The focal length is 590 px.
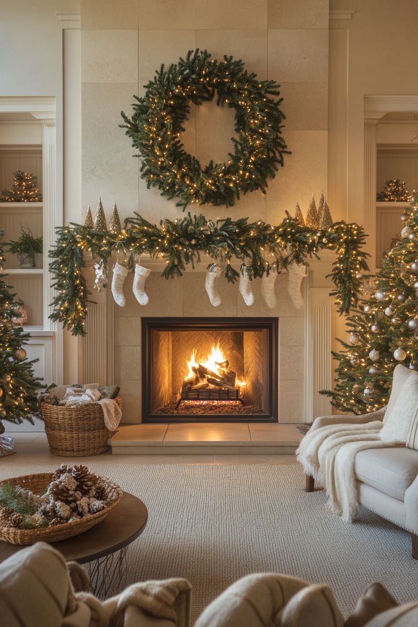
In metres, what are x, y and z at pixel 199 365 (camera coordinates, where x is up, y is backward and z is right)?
(-0.49, -5.53, -0.09)

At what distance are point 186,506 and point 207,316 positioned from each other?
220 centimetres

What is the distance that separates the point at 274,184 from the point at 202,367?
5.87ft

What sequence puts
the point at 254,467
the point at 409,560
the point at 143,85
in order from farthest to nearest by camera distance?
the point at 143,85
the point at 254,467
the point at 409,560

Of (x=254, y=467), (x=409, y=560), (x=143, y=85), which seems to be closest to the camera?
(x=409, y=560)

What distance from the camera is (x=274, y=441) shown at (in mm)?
4617

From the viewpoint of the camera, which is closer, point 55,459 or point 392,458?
point 392,458

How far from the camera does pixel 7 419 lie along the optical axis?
452cm

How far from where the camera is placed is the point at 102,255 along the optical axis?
15.6 ft

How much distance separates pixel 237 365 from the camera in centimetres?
558

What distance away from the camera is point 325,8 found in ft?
16.3

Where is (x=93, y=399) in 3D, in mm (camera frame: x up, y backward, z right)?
(-677, -4617, -909)

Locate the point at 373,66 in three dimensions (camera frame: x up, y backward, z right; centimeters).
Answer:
(217, -516, 144)

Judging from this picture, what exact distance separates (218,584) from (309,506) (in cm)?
109

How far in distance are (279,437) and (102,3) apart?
3916 mm

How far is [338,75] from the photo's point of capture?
5160mm

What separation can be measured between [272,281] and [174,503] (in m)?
2.11

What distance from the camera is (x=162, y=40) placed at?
4965 mm

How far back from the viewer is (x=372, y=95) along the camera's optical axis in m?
5.16

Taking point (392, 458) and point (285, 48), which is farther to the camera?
point (285, 48)

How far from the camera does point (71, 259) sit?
15.9 ft

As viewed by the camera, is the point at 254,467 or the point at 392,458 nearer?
the point at 392,458

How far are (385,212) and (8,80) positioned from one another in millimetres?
3630
